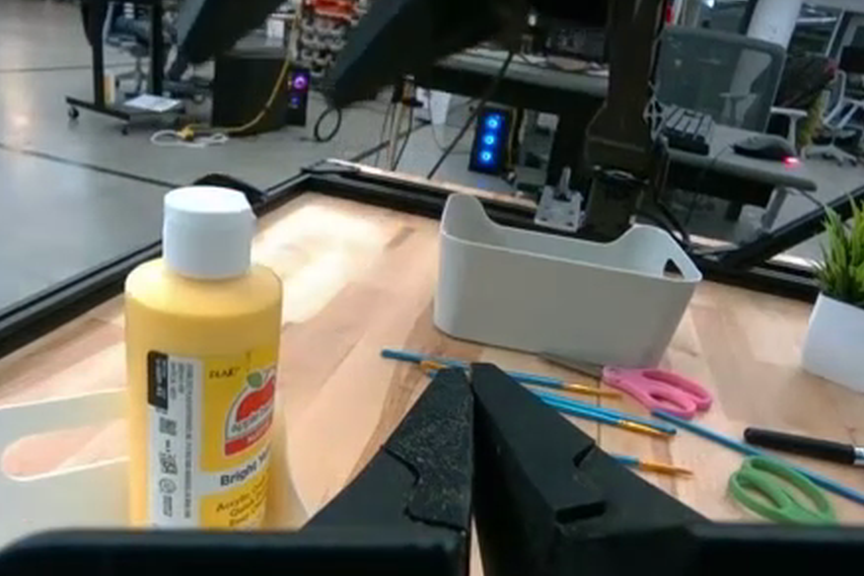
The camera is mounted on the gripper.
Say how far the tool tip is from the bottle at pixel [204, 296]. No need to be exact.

About 11 cm.

